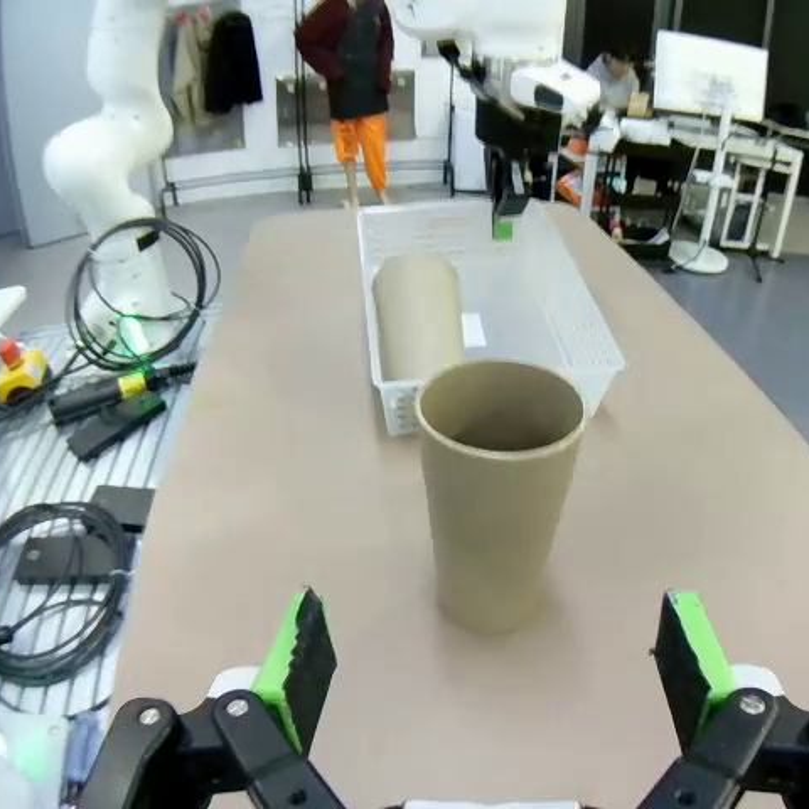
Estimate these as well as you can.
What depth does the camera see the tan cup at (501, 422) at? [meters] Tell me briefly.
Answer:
The estimated depth of the tan cup at (501, 422) from the camera is 0.349 m.
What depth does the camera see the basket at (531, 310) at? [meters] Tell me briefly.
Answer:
The estimated depth of the basket at (531, 310) from the camera is 0.694 m.
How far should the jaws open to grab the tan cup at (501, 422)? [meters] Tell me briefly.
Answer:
The tan cup at (501, 422) has a width of 0.071 m.
